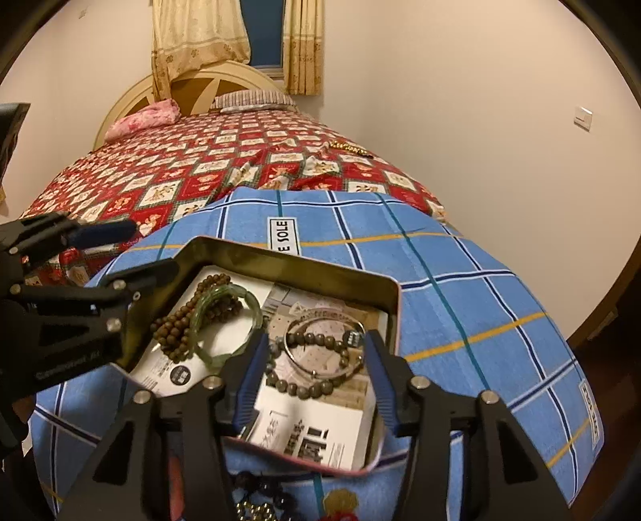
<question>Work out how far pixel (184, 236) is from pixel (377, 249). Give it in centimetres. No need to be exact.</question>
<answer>Just about 24 cm.</answer>
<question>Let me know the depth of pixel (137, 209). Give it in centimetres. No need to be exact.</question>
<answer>About 36 cm.</answer>
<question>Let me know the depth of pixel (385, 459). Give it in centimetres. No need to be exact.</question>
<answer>Approximately 13 cm.</answer>
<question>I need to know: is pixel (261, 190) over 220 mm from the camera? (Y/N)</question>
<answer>Y.</answer>
